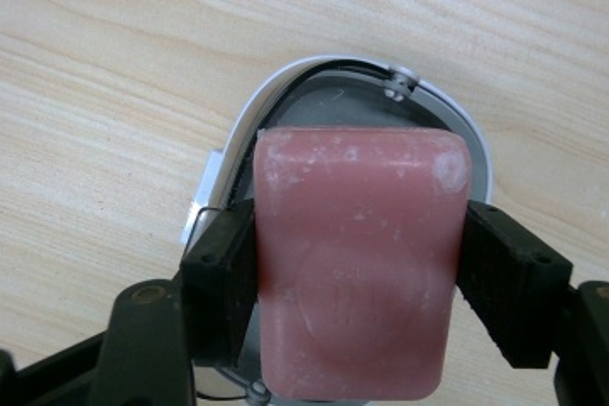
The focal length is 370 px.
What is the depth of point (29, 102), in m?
0.163
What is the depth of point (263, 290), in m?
0.087
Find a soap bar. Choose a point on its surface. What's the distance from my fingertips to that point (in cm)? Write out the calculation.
Where the fingertips would meet: at (353, 224), depth: about 11.2 cm
Soap bar: at (356, 261), depth: about 8.2 cm
Ahead = object depth - fingertip depth = 8.2 - 11.2 = -3.0 cm
Right of the fingertips: about -0.2 cm
Down from the fingertips: about 0.7 cm
Distance = sqrt(ahead^2 + right^2 + down^2) = sqrt((-3.0)^2 + (-0.2)^2 + 0.7^2) = 3.1 cm
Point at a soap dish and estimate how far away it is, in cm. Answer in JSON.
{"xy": [246, 142], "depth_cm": 15.0}
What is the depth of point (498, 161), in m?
0.165
